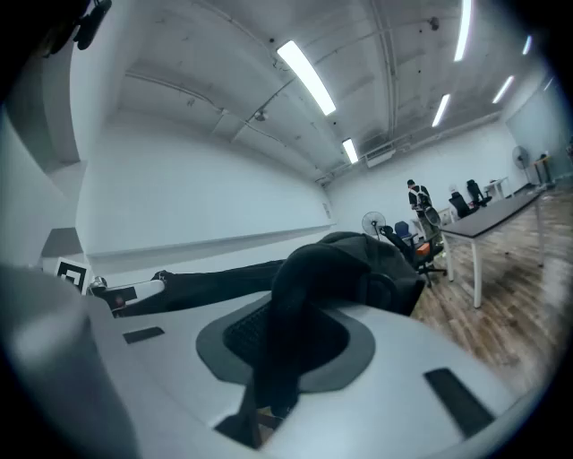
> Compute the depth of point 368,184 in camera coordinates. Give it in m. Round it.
3.9 meters.
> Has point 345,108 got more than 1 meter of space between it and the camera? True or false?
True.
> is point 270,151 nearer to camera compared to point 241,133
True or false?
False.
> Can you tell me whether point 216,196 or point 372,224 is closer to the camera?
Point 216,196.
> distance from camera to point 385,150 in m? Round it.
3.1 meters.
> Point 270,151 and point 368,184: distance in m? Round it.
3.3 meters.
